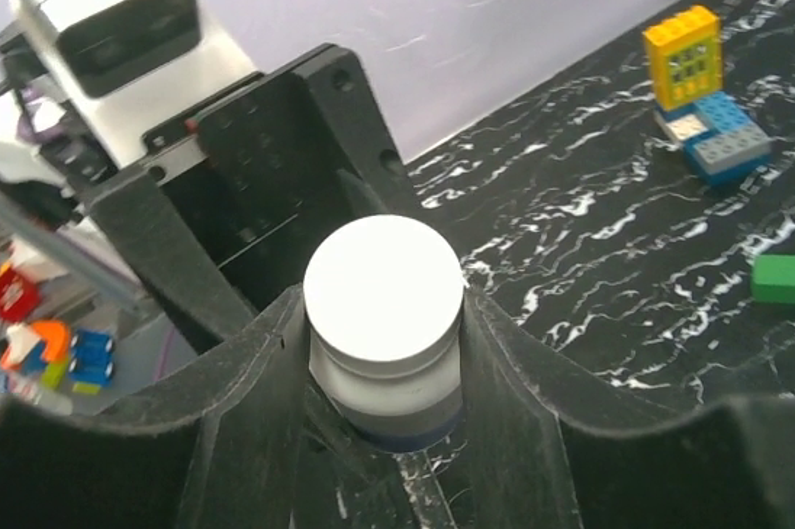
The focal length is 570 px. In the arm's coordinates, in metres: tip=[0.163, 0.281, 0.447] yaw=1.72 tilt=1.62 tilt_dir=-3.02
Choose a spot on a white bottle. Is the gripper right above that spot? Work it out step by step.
White bottle: at (382, 280)
Going straight down, the gripper lands at: (385, 300)
Offset right in the image ≈ 0.004 m
Offset up in the image ≈ -0.004 m
Image right, in the arm's axes = (cos(yaw), sin(yaw)) = (cos(1.72), sin(1.72)) = (-0.149, 0.989)
Image up, in the arm's axes = (-sin(yaw), cos(yaw)) = (-0.989, -0.149)
Move = offset right × image right + offset up × image up = 0.004 × (-0.149, 0.989) + (-0.004) × (-0.989, -0.149) = (0.003, 0.005) m
Target = tip + move = (0.163, 0.281) + (0.003, 0.005) = (0.166, 0.286) m
Length of the move = √(0.003² + 0.005²) = 0.006 m
Lined up (within 0.02 m)? 0.006 < 0.02, so yes
